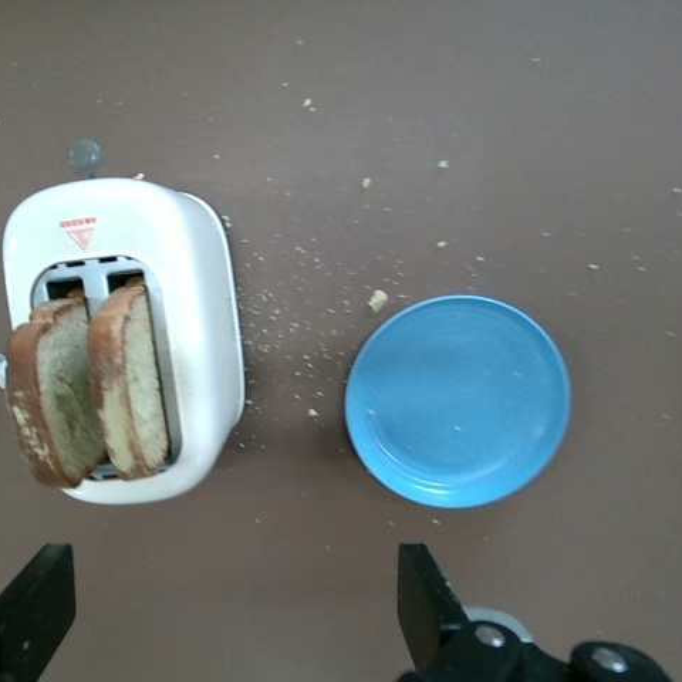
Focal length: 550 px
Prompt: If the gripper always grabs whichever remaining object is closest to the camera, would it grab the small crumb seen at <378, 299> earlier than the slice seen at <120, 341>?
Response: no

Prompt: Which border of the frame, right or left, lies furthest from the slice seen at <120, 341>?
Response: right

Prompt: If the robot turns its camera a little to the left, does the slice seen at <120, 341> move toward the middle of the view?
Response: yes

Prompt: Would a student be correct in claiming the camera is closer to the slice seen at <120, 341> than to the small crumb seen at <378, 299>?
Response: yes

